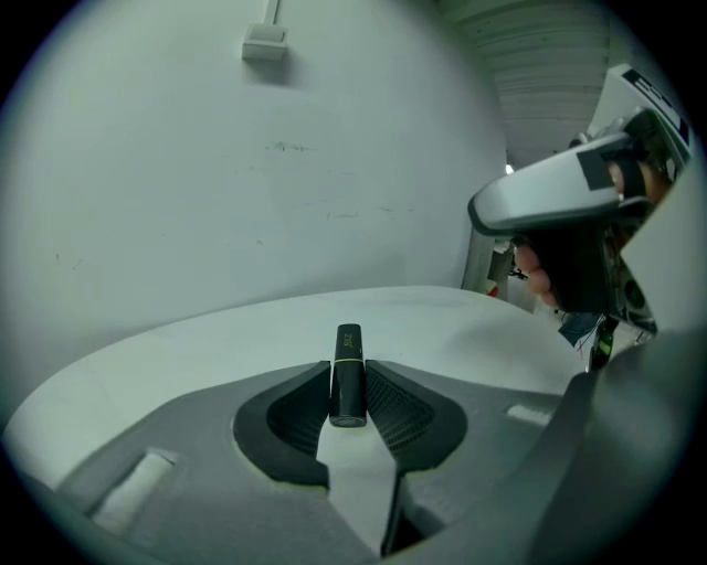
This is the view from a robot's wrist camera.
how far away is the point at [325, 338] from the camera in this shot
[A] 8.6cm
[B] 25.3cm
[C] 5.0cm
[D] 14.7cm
B
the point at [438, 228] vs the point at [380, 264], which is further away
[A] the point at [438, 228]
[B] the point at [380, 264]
A
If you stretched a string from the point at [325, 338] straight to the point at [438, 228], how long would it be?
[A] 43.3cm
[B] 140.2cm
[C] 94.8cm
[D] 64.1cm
D
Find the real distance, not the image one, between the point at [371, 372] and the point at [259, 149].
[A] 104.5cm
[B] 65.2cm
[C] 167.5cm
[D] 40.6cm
D
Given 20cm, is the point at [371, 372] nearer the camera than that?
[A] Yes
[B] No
A
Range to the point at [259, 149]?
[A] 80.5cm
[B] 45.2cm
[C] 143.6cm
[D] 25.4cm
D
